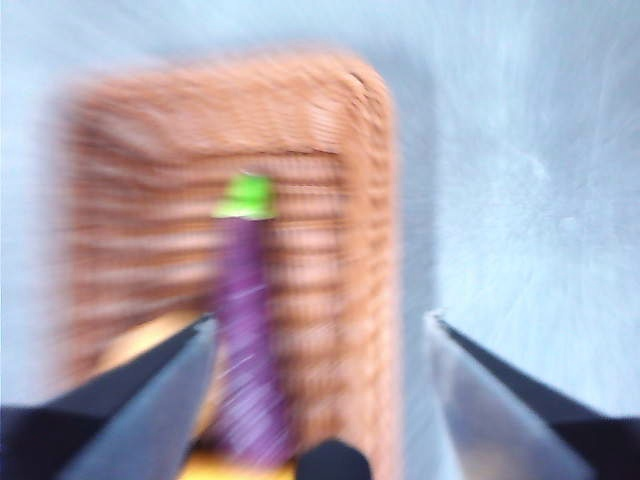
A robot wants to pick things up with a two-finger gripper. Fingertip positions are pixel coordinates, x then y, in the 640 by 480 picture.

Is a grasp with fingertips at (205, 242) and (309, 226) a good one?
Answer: Yes

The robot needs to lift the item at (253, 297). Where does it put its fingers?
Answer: [[206, 277], [308, 268]]

